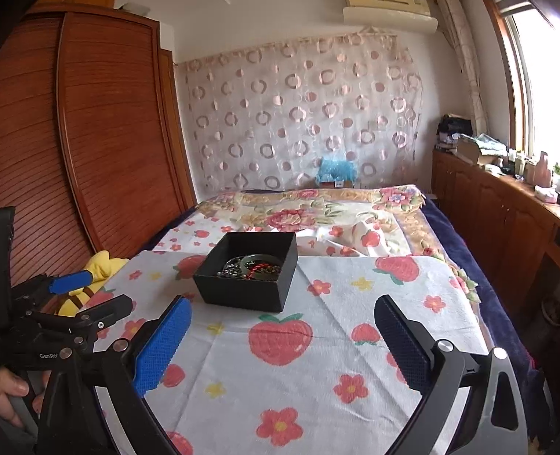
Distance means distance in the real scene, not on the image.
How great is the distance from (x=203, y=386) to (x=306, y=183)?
2.08m

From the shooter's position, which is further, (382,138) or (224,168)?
(224,168)

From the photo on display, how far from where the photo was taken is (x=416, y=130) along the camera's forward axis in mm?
1659

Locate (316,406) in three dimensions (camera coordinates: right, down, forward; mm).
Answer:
(35, 173, 167)

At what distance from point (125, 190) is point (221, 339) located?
1014 mm

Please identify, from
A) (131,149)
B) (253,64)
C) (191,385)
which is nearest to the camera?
(191,385)

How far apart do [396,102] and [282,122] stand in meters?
1.07

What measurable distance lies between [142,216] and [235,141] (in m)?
1.33

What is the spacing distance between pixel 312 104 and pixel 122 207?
5.613ft

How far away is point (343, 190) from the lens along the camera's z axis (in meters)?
1.38

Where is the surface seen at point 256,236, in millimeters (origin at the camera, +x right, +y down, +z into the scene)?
(-40, 15, 388)

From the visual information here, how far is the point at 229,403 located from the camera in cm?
17.7

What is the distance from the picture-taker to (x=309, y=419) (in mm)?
155

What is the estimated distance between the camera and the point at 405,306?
26.0 centimetres

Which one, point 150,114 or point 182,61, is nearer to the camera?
point 150,114

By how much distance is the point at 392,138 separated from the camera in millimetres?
1754

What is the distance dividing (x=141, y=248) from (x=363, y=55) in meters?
2.23

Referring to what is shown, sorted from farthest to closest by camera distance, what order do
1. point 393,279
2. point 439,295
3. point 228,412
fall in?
point 393,279 > point 439,295 > point 228,412

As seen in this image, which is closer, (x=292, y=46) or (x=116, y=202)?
(x=116, y=202)

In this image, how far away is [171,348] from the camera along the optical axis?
80 millimetres

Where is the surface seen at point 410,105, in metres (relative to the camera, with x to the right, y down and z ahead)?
(1.163, -1.110, 1.566)

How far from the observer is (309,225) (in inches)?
43.33

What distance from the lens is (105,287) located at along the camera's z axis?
1.226 ft
